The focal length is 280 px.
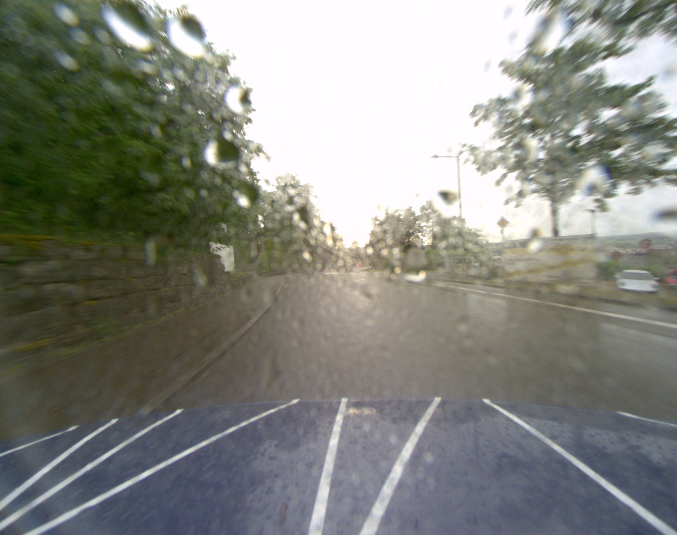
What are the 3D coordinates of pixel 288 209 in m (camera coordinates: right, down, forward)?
(-13.11, -15.48, 73.12)

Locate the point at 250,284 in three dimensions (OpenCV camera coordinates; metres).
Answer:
(-6.36, 1.20, 20.33)

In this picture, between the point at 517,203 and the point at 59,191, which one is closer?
the point at 59,191

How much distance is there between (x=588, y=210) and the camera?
40.1ft

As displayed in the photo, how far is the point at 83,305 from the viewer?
5802 mm

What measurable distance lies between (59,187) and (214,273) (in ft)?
24.1

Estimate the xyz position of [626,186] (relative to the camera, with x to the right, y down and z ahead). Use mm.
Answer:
(10324, -2902, 9506)

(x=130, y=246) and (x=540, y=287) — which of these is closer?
(x=130, y=246)

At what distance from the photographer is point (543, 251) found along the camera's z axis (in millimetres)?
10445

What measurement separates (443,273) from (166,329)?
921 inches

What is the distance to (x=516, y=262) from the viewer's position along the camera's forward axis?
1156 cm

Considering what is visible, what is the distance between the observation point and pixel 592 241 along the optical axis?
8.98m

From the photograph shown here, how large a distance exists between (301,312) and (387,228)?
209 feet

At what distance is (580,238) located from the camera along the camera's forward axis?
30.5ft

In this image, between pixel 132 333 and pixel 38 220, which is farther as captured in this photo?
pixel 132 333

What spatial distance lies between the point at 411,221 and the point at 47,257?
68549mm

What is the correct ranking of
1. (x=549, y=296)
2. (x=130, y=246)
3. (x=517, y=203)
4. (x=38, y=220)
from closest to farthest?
(x=38, y=220) → (x=130, y=246) → (x=549, y=296) → (x=517, y=203)

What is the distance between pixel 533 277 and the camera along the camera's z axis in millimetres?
10873

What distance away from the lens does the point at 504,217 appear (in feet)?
39.4

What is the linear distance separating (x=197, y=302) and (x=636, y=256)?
42017 millimetres

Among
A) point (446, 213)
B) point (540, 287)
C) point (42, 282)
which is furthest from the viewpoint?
point (446, 213)

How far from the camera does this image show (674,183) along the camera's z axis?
29.5ft

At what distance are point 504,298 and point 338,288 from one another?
8.71 meters
